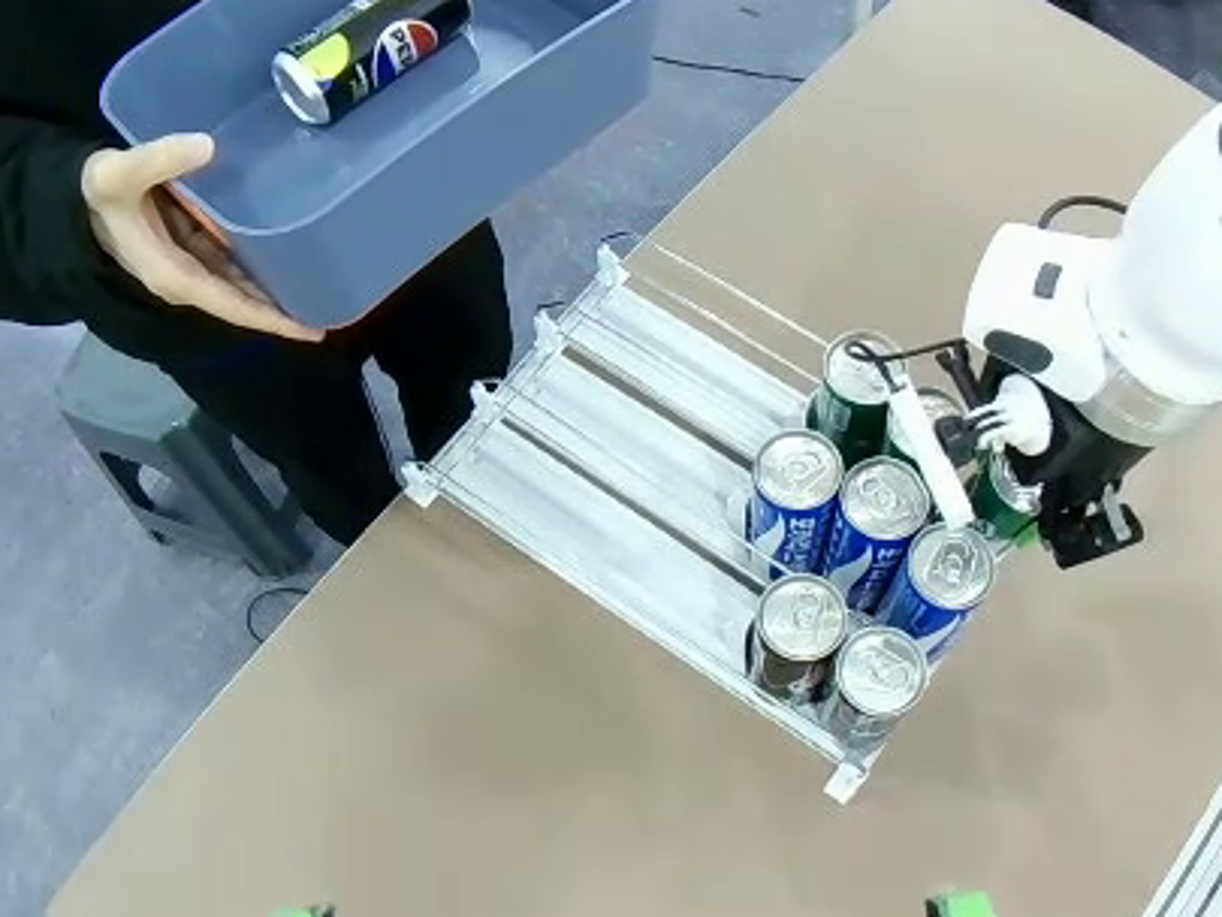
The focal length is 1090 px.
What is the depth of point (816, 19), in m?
2.101
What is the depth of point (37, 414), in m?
1.856
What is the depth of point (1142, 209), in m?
0.377
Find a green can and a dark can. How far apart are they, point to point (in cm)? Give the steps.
Green can: pixel (849, 411), depth ~ 63.9 cm
Dark can: pixel (801, 622), depth ~ 60.2 cm
Difference across the image ~ 13.0 cm
Depth difference = 63.9 - 60.2 = 3.7 cm
Total distance = sqrt(difference across the image**2 + depth difference**2) = sqrt(13.0**2 + 3.7**2) = 13.5 cm
